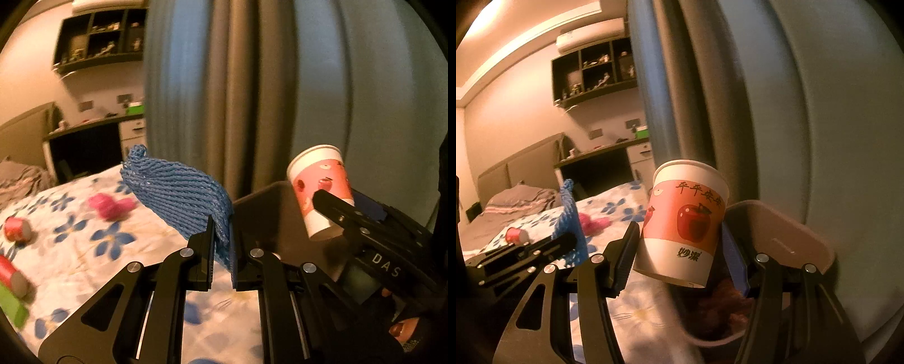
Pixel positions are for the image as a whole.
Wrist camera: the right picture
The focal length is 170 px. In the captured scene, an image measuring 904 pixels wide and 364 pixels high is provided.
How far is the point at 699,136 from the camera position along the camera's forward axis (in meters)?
0.366

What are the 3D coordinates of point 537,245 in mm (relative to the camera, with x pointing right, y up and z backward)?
(-123, -54, -104)

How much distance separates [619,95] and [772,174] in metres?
2.002

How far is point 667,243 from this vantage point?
0.311 ft

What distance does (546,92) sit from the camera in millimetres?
1447

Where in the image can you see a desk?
[596,159]

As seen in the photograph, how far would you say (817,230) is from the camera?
0.194 meters

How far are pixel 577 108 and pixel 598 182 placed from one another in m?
0.946

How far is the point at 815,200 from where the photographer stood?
195 millimetres

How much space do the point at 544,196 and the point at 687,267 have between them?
1777 mm

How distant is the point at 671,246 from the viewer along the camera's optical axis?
94 mm

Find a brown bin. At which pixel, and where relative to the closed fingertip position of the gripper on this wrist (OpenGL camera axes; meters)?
(792, 238), offset (0.196, -0.060, -0.114)

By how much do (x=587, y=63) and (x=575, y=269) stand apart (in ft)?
6.870

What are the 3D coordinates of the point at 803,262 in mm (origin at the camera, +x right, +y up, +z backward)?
(212, -135, -215)

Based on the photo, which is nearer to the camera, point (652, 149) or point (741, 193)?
point (741, 193)

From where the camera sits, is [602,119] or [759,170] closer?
[759,170]

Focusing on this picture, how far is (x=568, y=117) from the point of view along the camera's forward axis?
1.649 m

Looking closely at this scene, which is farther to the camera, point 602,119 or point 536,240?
point 602,119

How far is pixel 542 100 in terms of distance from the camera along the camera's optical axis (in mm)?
1459
